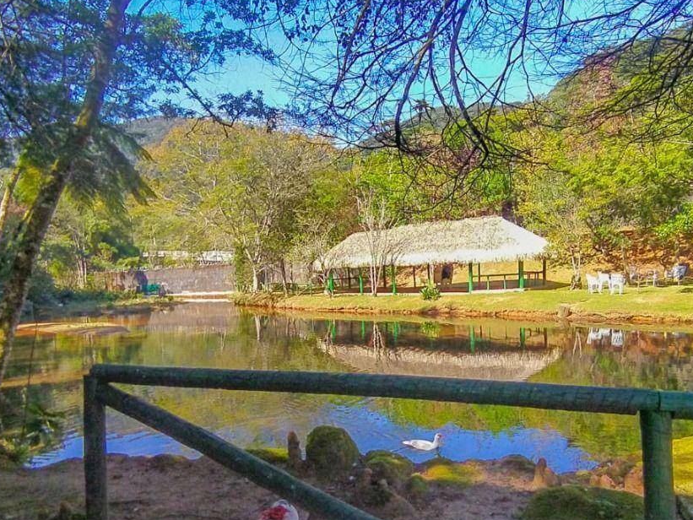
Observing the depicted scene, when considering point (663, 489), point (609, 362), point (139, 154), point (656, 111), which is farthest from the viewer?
point (609, 362)

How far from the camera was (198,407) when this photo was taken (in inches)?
427

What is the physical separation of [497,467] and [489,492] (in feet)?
4.46

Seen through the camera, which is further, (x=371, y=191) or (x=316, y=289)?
(x=316, y=289)

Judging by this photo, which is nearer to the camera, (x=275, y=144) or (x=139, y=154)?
(x=139, y=154)

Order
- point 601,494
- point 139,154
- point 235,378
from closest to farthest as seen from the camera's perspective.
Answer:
1. point 235,378
2. point 601,494
3. point 139,154

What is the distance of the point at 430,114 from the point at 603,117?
103cm

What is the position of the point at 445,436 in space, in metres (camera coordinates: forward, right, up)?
(8.77, 1.56, -2.83)

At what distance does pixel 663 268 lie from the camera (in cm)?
2956

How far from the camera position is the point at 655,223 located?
26.0 m

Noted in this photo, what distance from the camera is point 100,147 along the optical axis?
6.92 m

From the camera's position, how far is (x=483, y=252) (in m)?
28.8

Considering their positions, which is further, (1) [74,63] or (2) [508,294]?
(2) [508,294]

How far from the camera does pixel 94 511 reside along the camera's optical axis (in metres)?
2.44

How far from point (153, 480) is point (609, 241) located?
88.1 feet

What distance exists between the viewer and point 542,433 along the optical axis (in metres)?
8.45

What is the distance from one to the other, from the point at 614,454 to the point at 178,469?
567 centimetres

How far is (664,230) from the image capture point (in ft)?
72.6

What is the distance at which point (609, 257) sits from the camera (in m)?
29.9

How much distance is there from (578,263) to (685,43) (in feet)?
87.0

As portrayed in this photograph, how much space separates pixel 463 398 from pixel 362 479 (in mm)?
2590

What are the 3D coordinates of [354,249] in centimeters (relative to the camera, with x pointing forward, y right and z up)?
(3464, 49, 45)

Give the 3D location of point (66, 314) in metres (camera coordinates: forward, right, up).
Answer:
(28.37, -14.06, -2.86)
